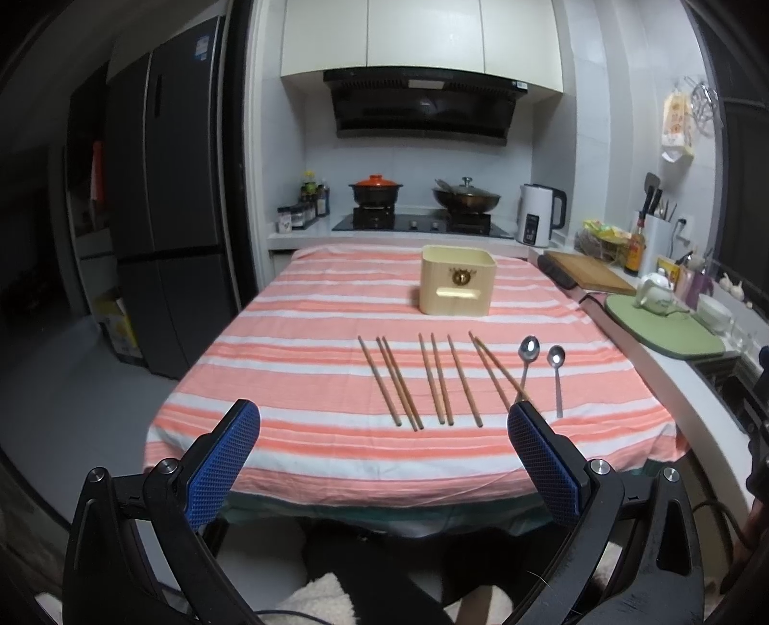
Carrying the fridge at (180, 269) to the cream utensil box at (457, 276) means a horizontal move to the right in the frame.
toward the fridge at (180, 269), the camera-relative depth direction for the cream utensil box at (457, 276): farther
